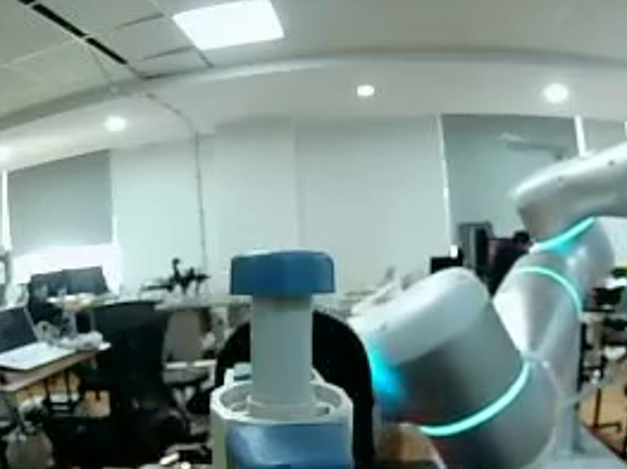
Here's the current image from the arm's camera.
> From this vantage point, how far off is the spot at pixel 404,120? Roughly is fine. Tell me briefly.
Approximately 5.3 meters.
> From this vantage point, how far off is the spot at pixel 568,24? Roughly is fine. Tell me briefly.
Approximately 3.0 meters.
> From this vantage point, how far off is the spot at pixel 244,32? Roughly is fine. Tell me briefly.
Approximately 3.1 meters.
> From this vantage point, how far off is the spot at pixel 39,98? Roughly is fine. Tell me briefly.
Approximately 3.8 meters.
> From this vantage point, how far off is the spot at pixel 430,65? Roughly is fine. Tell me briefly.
Approximately 3.8 meters.
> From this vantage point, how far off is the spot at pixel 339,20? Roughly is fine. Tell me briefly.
Approximately 3.2 meters.
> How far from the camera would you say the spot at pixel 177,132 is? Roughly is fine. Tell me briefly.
5.4 meters or so.
